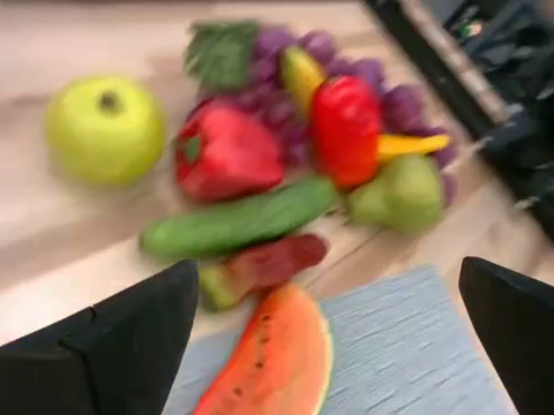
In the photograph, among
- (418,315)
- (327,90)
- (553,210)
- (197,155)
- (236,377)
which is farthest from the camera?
(553,210)

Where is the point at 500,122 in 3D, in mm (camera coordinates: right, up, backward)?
(375, 142, -607)

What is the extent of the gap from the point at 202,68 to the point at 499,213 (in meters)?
0.429

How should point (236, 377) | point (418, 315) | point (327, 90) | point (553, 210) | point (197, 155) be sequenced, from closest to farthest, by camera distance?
point (236, 377) < point (197, 155) < point (327, 90) < point (418, 315) < point (553, 210)

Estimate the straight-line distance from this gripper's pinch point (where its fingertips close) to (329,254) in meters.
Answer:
0.228

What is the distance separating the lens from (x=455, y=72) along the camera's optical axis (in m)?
0.618

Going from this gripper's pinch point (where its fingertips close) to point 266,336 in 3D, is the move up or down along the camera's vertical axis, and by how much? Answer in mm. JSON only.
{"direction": "down", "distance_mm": 65}

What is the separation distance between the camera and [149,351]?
0.079 metres

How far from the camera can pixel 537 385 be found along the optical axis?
7.5cm

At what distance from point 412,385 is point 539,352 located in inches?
10.67

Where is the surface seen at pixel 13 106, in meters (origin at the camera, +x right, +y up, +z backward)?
(-0.183, 0.070, -0.268)

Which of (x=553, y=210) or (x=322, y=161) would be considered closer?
(x=322, y=161)

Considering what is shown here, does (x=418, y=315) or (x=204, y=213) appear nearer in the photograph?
(x=204, y=213)

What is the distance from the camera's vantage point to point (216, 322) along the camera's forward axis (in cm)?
26.2

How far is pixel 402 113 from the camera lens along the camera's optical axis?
380mm

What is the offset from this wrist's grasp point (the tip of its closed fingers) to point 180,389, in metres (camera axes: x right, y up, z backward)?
(-0.075, -0.093, -0.125)

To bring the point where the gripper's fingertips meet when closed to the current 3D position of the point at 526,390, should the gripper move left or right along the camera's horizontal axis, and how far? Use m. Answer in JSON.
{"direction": "right", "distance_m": 0.039}

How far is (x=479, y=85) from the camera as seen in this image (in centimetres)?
66.4

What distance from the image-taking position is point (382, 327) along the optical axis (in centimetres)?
32.2

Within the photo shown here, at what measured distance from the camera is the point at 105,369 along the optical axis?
65 mm

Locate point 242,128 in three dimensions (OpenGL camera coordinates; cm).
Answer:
(-2.5, 5.9, -28.3)

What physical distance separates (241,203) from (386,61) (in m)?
0.380

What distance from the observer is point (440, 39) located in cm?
67.8

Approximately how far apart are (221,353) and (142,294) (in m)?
0.190

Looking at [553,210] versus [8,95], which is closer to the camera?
[8,95]

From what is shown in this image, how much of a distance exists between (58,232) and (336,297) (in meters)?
0.212

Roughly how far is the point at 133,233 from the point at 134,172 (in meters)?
0.043
